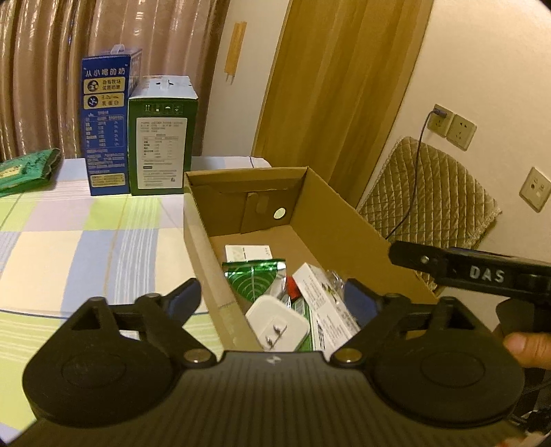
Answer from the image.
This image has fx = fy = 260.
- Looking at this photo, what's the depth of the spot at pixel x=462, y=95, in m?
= 0.527
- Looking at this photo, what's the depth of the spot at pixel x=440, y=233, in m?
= 0.595
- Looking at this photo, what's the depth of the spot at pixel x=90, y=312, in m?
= 0.071
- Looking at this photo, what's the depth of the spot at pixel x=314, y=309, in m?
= 0.263
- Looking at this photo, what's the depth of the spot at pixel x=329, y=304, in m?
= 0.259
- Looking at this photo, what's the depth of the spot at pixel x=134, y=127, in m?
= 0.354
